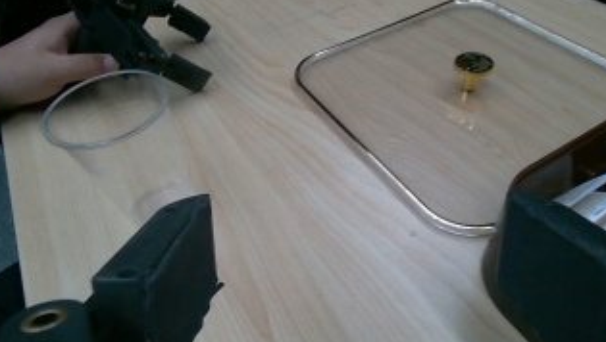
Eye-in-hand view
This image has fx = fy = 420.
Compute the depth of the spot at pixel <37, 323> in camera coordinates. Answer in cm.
6.2 cm
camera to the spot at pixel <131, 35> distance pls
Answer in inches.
14.2 in
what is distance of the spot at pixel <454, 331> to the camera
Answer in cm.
22.5 cm
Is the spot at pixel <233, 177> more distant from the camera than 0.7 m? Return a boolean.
False
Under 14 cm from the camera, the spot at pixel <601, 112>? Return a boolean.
False
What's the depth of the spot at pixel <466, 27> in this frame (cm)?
44.3 cm
